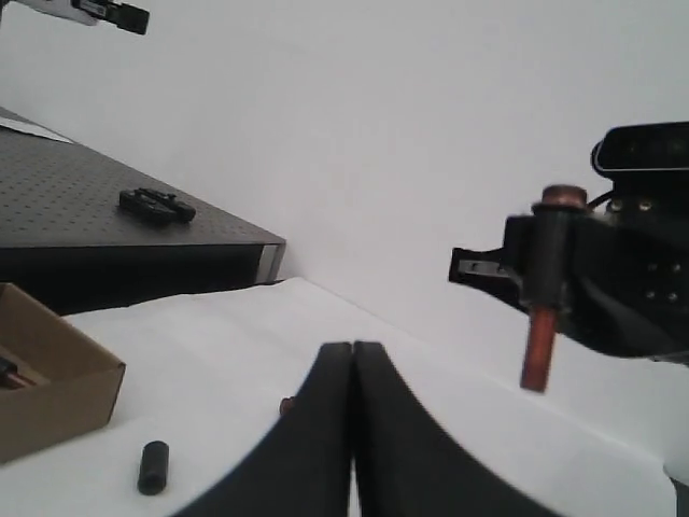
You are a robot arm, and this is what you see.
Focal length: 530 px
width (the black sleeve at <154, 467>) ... 0.7 inches
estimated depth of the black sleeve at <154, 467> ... 14.0 inches
